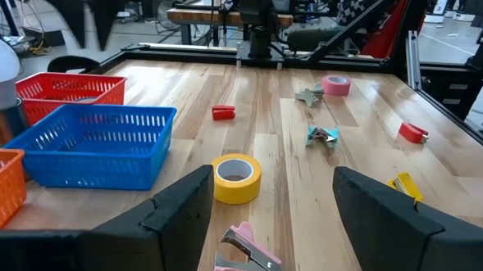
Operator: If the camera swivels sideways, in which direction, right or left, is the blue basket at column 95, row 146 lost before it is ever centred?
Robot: right
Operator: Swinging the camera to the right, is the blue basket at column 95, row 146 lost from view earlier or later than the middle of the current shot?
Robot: earlier
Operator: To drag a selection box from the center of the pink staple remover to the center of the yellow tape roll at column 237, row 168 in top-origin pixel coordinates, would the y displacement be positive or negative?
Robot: negative
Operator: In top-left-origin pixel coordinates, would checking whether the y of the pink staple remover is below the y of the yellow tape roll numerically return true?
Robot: no
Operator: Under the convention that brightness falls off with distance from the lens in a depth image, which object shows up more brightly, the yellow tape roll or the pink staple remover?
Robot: the pink staple remover
